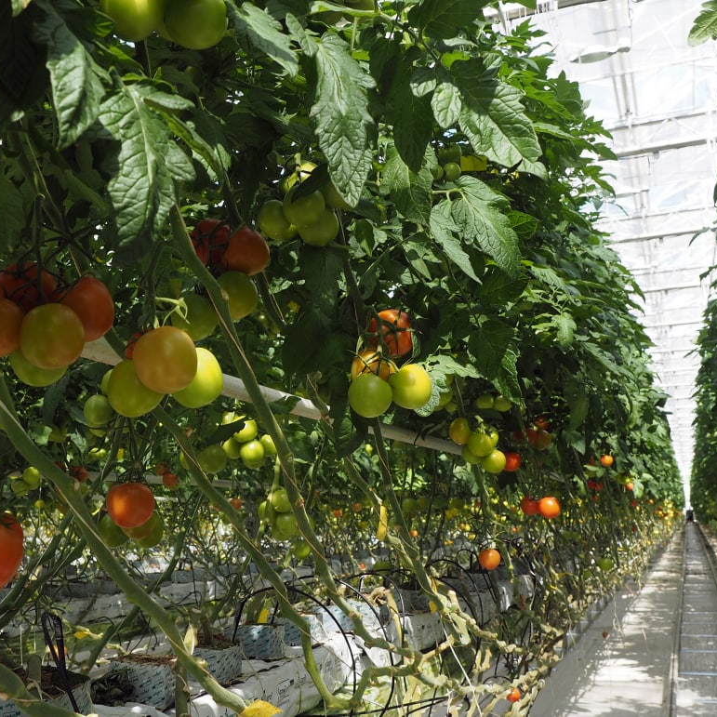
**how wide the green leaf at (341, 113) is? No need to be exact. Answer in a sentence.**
The estimated width of the green leaf at (341, 113) is 51 mm.

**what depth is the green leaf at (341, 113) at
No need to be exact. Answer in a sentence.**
Measured from the camera, the green leaf at (341, 113) is 890 mm away.

